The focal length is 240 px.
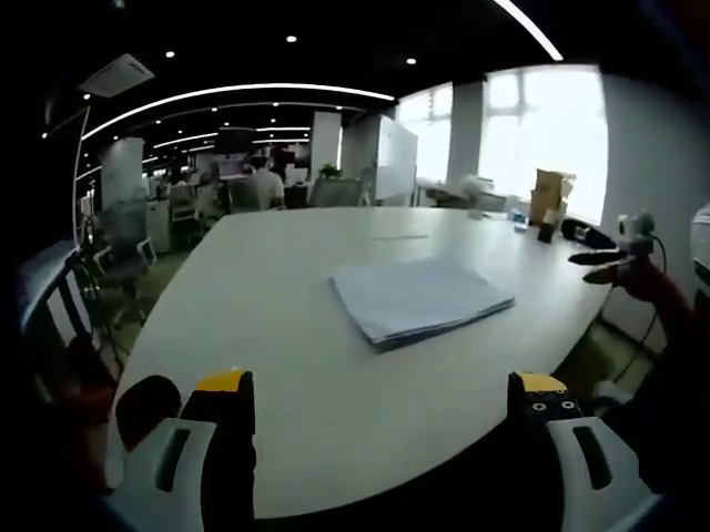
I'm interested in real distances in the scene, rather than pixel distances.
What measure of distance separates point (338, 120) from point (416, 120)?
2.45 m

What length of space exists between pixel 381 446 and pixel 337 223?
0.80 metres

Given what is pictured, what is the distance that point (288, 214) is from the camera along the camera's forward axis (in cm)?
101.0

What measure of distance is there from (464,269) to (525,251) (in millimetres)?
438

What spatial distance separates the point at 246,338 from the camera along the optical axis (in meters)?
0.26

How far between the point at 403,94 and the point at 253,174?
351.9 cm

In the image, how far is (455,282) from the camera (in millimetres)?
453

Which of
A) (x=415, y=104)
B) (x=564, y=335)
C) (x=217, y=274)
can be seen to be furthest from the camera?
(x=415, y=104)

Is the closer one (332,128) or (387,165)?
(387,165)

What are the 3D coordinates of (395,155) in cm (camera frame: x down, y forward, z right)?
(-84.8, 164.3, 14.4)

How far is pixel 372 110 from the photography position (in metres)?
4.99

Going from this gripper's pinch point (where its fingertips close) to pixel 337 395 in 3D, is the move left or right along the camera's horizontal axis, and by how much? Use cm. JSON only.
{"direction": "left", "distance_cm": 3.5}

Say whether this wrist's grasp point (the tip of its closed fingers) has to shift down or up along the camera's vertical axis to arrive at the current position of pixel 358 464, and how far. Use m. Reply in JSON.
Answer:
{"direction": "down", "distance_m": 0.104}

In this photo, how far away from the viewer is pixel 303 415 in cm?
17.4

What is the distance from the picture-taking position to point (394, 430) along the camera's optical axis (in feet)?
0.55

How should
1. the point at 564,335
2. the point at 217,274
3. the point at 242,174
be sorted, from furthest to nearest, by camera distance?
the point at 242,174 → the point at 217,274 → the point at 564,335

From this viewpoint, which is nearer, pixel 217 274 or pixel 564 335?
pixel 564 335

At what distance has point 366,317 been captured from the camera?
0.32 m

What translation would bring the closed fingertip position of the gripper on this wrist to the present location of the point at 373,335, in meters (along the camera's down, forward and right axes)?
(0.033, 0.153, -0.001)

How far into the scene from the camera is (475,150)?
2.73 meters

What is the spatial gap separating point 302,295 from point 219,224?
0.73m

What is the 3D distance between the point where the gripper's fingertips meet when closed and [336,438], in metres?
0.10

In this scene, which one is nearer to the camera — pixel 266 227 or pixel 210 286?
pixel 210 286

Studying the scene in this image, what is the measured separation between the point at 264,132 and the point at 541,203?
6.29 metres

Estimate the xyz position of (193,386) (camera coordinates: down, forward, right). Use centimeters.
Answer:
(12.7, 16.7, -19.5)

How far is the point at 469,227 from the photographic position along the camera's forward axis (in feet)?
3.29

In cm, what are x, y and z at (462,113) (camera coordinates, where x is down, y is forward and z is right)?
(-224.9, 273.2, 125.3)
